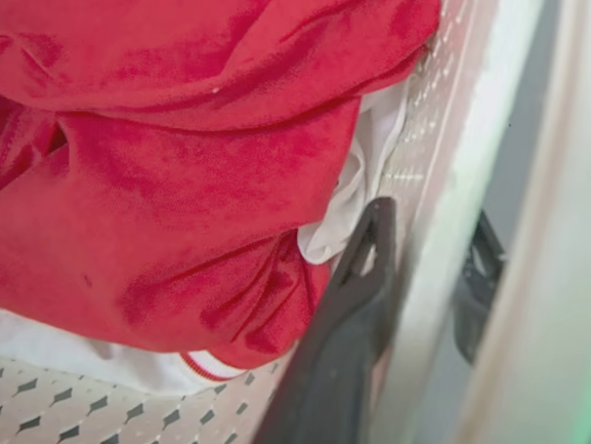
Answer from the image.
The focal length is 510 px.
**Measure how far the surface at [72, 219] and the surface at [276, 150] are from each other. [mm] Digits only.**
69

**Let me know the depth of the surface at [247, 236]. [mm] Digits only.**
183

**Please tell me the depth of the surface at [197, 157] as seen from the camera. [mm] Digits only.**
190

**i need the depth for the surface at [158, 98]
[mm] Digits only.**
178

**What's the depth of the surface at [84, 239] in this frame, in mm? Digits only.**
182

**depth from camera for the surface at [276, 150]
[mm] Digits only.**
189

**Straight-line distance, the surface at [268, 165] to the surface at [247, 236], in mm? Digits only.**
27

